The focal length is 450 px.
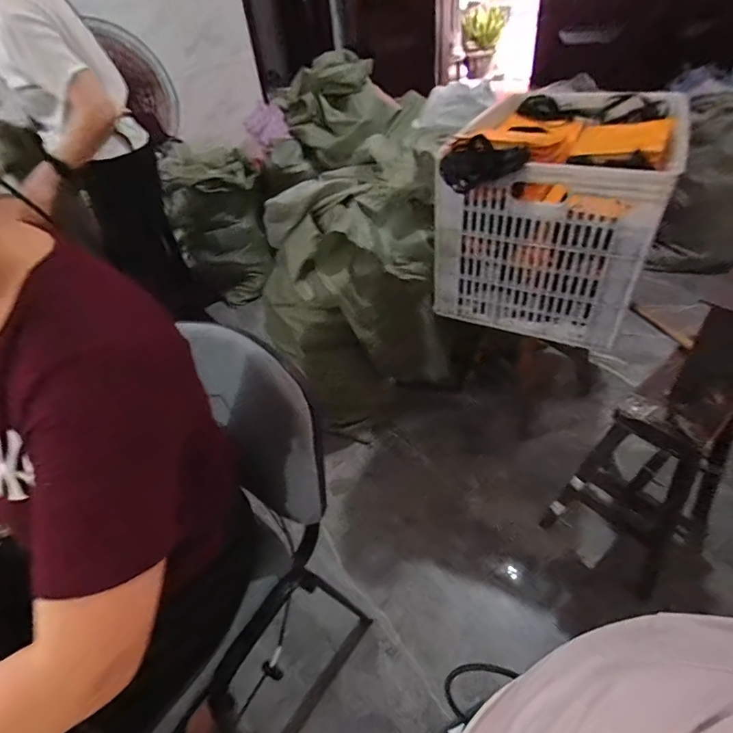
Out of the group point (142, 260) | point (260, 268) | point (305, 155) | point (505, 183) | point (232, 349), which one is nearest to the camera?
point (232, 349)

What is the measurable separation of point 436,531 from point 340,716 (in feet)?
1.533

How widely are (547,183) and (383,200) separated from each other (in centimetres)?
49.0

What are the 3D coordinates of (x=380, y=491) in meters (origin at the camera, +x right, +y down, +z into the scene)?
(0.045, 0.399, 1.433)

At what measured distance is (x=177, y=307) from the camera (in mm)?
1663

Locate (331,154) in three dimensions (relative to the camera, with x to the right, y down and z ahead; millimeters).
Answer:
(-132, -808, 1721)

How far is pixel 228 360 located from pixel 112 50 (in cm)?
135.5

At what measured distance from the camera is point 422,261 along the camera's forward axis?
1172mm

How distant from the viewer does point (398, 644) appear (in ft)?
3.383

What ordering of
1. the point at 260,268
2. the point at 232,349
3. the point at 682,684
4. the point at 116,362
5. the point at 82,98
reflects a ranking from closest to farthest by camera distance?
1. the point at 682,684
2. the point at 116,362
3. the point at 232,349
4. the point at 82,98
5. the point at 260,268

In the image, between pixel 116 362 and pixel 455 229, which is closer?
pixel 116 362

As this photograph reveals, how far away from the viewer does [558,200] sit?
0.842m

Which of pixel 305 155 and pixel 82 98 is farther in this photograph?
pixel 305 155

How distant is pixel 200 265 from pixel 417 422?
123.8 centimetres

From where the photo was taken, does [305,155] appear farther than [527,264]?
Yes

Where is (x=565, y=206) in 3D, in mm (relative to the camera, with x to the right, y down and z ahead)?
(371, -298, 839)

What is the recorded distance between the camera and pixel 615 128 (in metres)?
1.165

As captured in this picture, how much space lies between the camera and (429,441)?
1.413 metres

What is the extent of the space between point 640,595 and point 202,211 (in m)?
1.875

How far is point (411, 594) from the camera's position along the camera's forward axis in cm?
110.7

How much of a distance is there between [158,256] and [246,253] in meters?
0.420

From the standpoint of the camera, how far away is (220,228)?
1.826 m

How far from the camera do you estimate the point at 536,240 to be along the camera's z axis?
908mm
